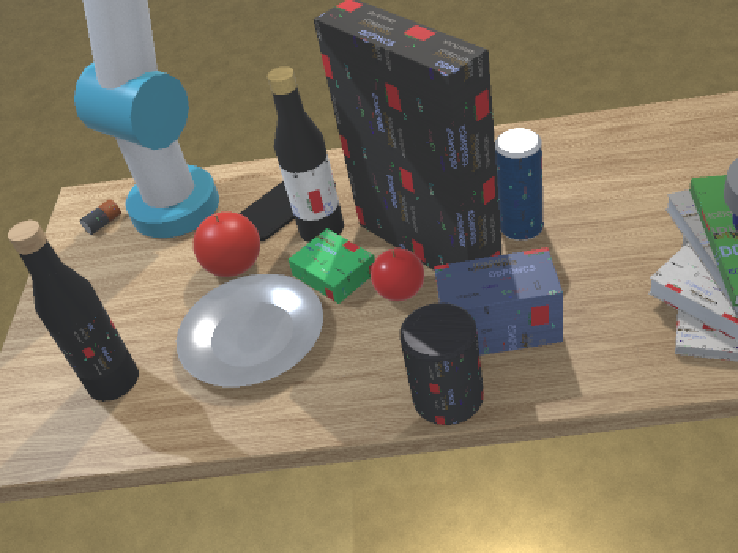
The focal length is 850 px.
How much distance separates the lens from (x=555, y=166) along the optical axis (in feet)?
3.686

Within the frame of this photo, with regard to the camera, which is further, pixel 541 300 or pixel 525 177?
pixel 525 177

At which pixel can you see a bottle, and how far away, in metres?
[74,317], 0.868 metres

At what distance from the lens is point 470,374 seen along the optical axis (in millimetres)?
816

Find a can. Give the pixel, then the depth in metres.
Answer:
(519, 183), 0.966 metres

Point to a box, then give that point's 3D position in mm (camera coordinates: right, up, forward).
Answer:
(413, 131), at (46, 150, 877)

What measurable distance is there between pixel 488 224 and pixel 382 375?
203mm

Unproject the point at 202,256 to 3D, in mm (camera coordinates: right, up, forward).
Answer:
(-200, 25, 1029)

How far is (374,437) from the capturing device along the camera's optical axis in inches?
34.09

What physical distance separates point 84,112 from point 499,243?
530mm

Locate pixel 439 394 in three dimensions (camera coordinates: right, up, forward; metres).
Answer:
(0.068, -0.114, 0.822)

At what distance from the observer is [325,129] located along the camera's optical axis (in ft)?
9.526

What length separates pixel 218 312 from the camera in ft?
3.342

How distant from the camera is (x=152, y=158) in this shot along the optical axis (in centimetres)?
108.1

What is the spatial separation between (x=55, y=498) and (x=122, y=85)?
4.321ft

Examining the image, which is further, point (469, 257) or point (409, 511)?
point (409, 511)

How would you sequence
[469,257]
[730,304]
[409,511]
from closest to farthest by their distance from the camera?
[730,304], [469,257], [409,511]

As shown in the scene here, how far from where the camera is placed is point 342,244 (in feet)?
3.395

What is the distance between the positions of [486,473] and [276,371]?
41.61 inches

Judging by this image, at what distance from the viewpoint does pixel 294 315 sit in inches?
39.27
